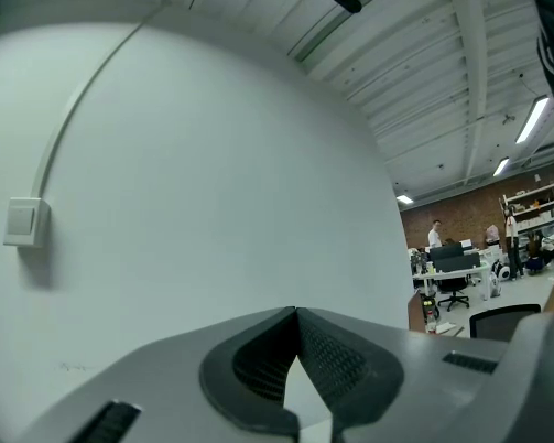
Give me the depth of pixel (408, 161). 248.8 cm
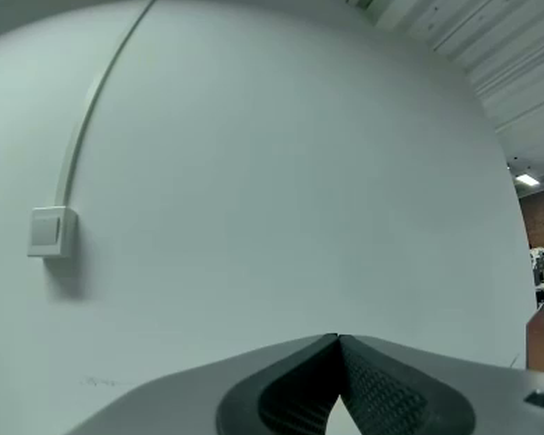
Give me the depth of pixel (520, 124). 134.5 cm
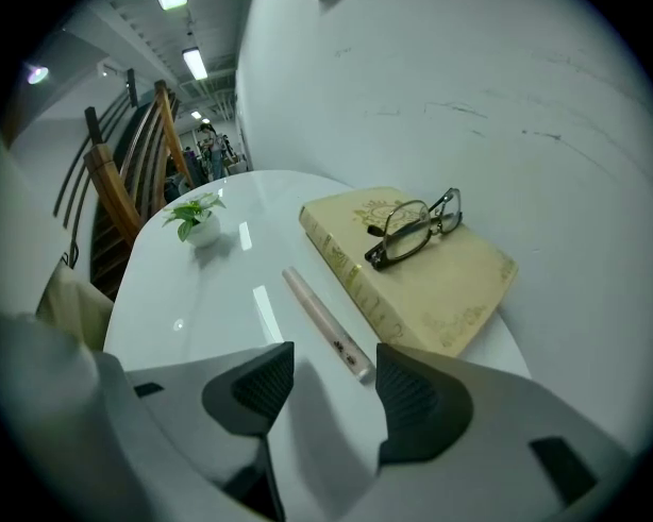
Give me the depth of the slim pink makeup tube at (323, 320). 12.4 cm
